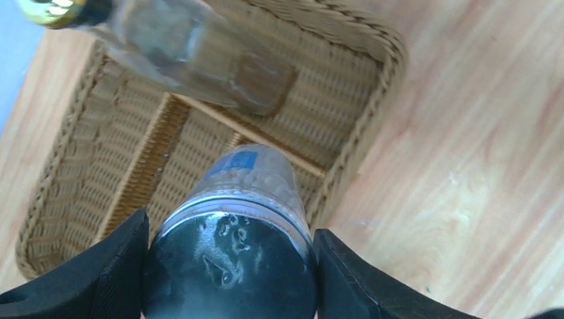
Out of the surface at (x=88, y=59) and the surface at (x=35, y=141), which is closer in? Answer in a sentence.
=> The surface at (x=88, y=59) sits closer.
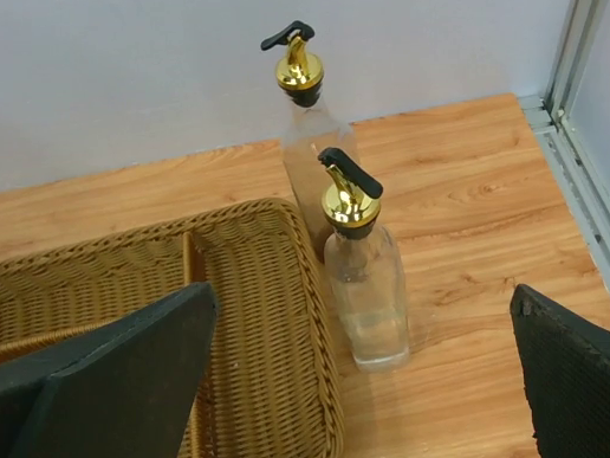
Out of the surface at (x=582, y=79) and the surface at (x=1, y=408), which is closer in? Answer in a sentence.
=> The surface at (x=1, y=408) sits closer.
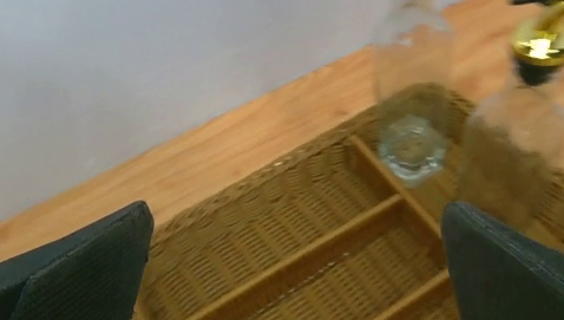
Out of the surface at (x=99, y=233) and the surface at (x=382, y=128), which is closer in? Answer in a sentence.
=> The surface at (x=99, y=233) sits closer.
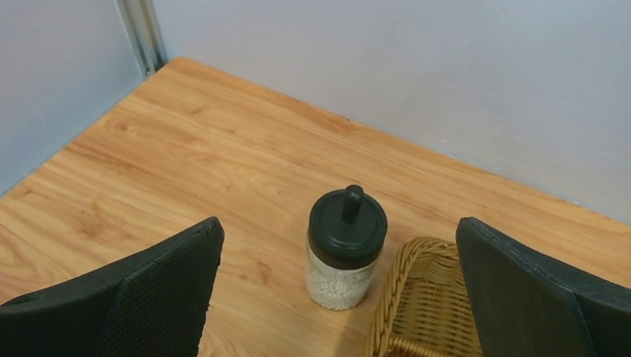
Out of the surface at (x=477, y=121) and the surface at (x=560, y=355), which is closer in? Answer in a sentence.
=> The surface at (x=560, y=355) sits closer.
